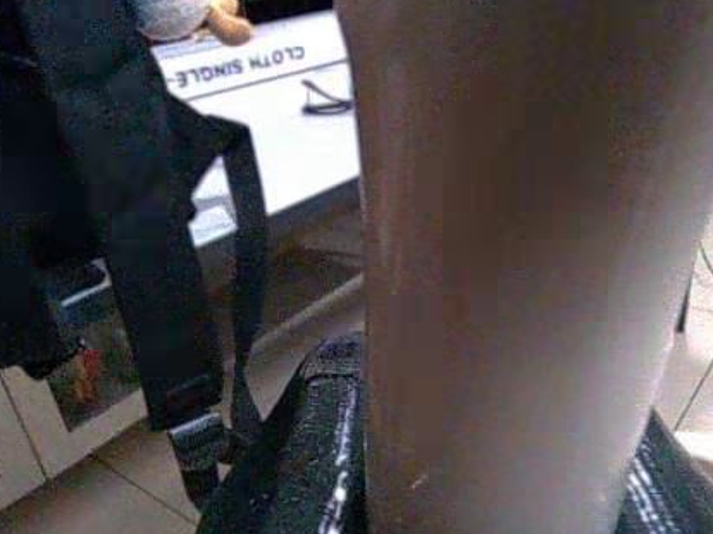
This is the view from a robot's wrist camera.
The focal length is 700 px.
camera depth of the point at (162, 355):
30.6 cm
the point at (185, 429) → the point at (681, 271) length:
28.9 cm
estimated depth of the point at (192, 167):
43.4 cm
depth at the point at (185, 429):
31.9 cm
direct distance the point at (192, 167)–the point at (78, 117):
15.7 cm
